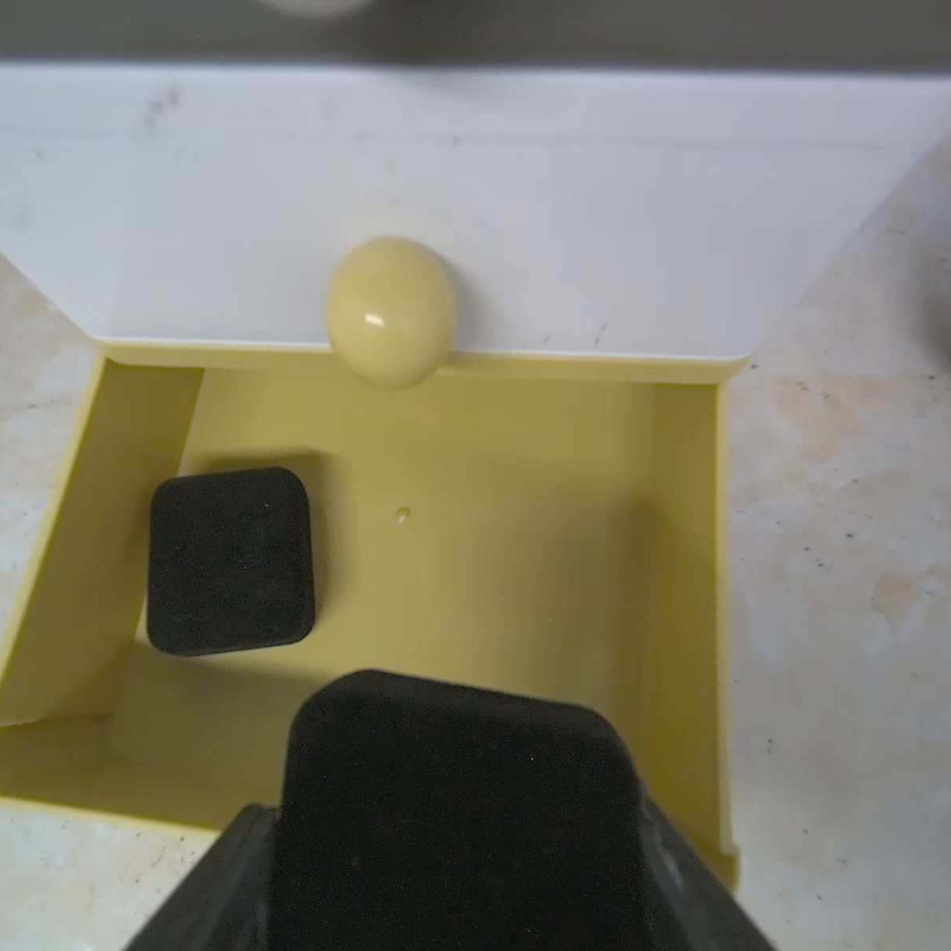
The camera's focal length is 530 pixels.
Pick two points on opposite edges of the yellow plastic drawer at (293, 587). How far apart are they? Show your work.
True span ≈ 19.8 cm
Edge pixels: (32, 562), (725, 630)
Span in pixels = √((725 - 32)² + (630 - 562)²) = 696 px
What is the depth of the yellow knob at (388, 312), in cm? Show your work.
True span ≈ 2.7 cm
Edge pixels: (326, 312), (455, 312)
Span in pixels = 455 - 326 = 129 px
Depth = focal length × true span / span in pixels = 530 × 2.7 / 129 = 11.1 cm
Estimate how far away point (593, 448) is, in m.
0.21
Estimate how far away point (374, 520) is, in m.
0.21
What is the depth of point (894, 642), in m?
0.20
